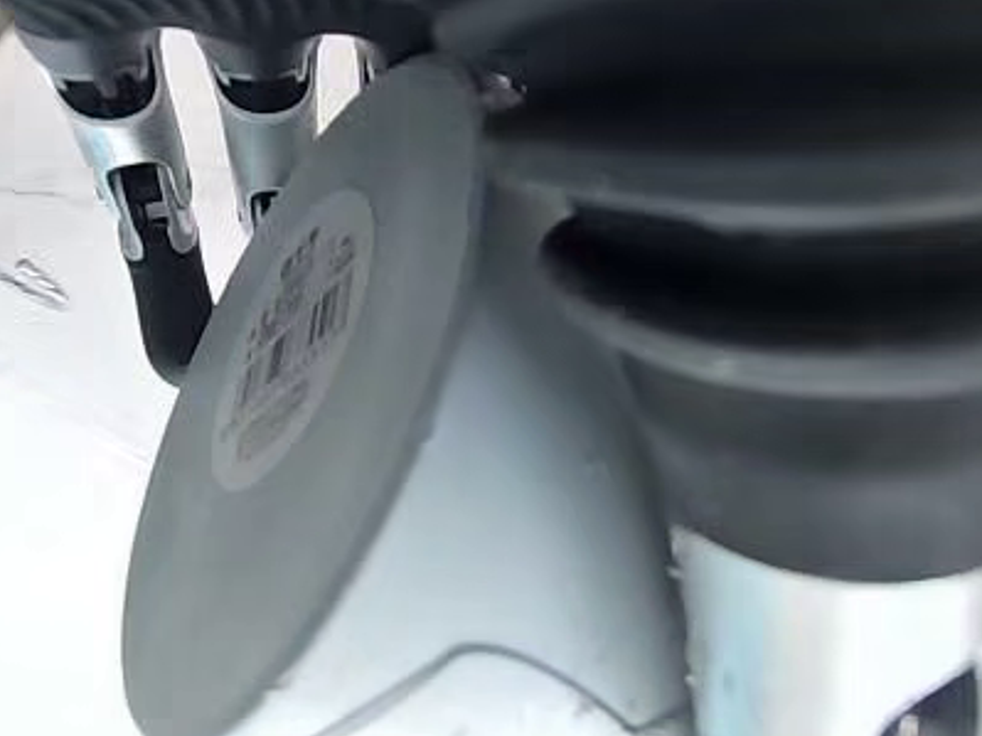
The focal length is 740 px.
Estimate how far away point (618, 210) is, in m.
0.06
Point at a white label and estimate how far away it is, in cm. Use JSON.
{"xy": [313, 291], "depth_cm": 9.9}
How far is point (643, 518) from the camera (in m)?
0.08
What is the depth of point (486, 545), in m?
0.07
